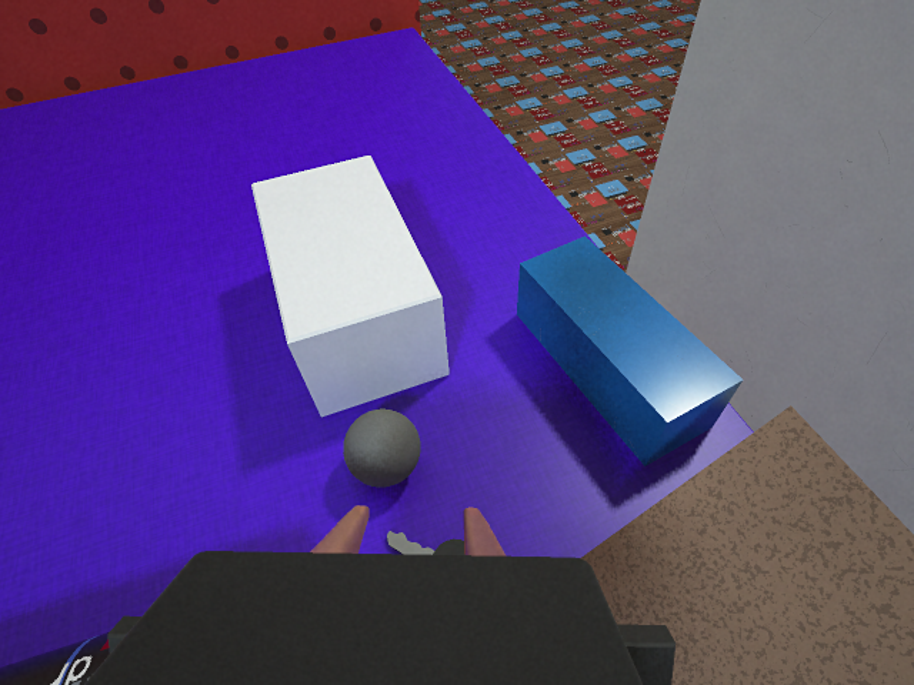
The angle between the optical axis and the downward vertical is 39°.
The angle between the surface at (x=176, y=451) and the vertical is 90°.
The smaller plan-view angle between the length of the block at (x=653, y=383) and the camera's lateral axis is 62°.
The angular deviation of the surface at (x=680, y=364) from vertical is 90°.
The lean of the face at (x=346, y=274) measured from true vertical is 90°.
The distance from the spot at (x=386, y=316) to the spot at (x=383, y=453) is 5.4 cm.
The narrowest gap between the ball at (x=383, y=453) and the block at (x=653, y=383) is 8.0 cm.
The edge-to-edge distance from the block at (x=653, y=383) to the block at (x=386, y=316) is 4.7 cm.
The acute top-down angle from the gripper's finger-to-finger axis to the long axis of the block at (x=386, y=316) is 69°.
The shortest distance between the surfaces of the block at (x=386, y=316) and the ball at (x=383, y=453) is 1.9 cm.
